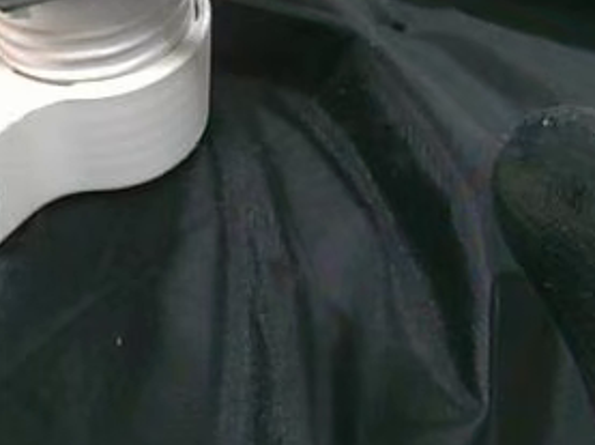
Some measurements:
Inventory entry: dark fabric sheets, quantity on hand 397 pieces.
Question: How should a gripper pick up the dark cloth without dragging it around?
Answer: Pinch one of its raised folds gently and lift it slowly straight up.

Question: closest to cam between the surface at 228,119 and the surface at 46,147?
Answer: the surface at 46,147

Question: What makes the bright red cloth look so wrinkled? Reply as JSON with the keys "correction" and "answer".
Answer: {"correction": "The cloth is dark, close to black, not bright red.", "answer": "It has several folds and creases running through it."}

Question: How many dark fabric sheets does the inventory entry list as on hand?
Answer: The entry lists 397 pieces on hand.

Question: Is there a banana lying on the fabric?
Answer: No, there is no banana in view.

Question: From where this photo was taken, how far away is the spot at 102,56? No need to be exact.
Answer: 18 cm

